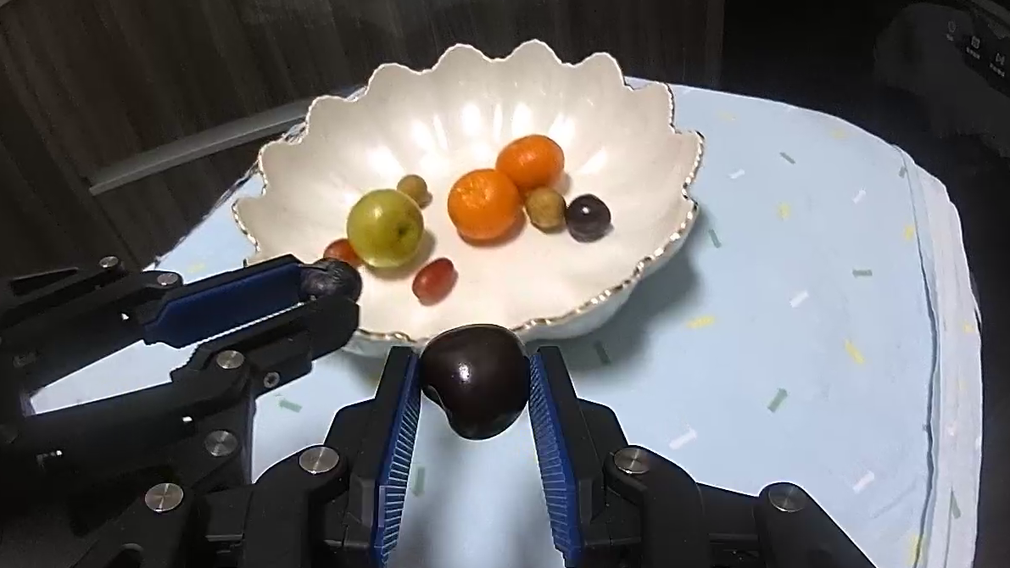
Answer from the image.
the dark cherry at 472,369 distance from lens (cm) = 11.5
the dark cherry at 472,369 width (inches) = 0.9
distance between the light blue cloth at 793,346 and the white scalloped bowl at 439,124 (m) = 0.302
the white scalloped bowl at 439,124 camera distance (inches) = 16.3
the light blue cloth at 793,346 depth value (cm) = 23.7
